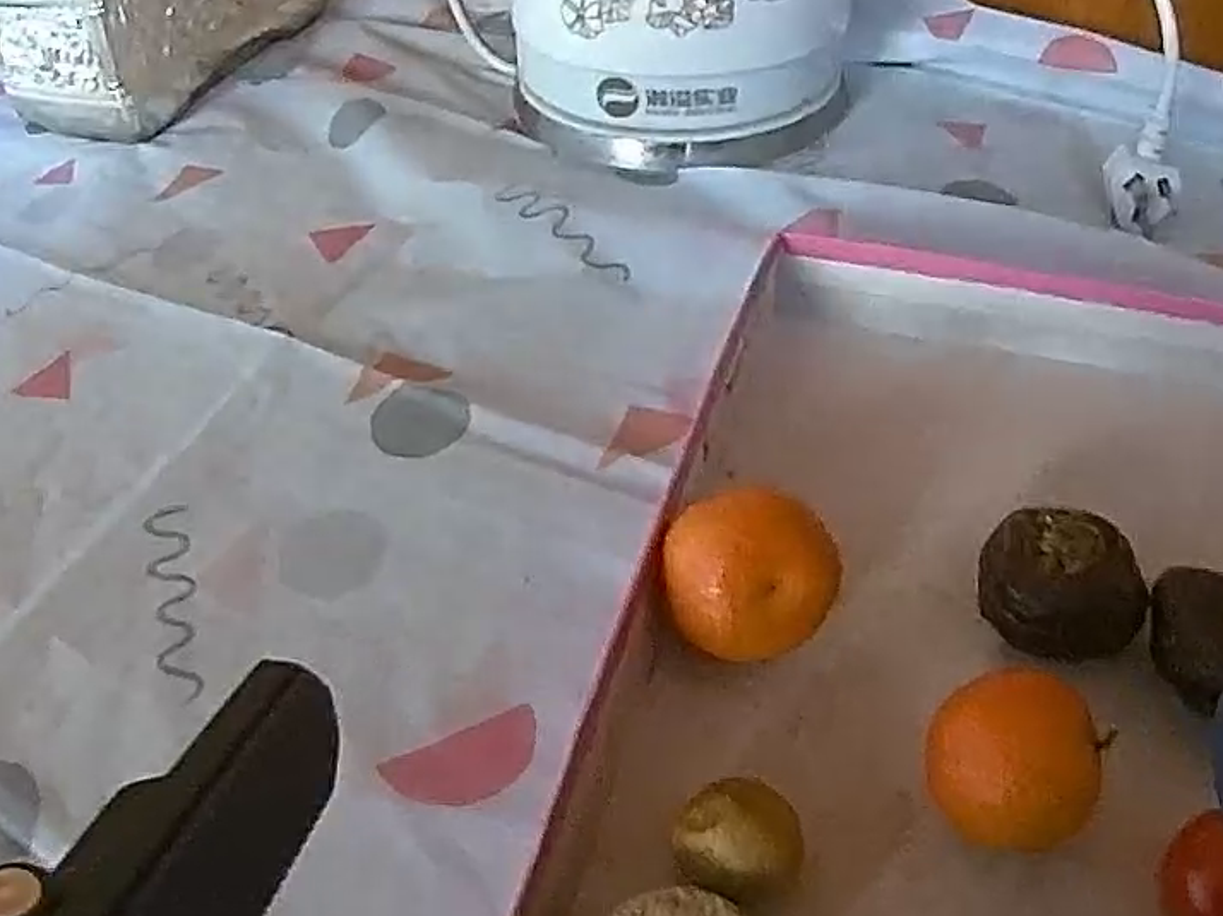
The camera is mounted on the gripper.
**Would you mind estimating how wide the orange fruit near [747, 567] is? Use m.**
0.039m

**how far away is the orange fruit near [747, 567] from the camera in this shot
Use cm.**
22.2cm

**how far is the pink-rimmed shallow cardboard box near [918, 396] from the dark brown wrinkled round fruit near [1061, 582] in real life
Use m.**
0.093m

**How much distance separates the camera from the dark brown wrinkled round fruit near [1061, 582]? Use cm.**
23.3cm

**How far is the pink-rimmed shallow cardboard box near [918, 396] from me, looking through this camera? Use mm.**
314mm

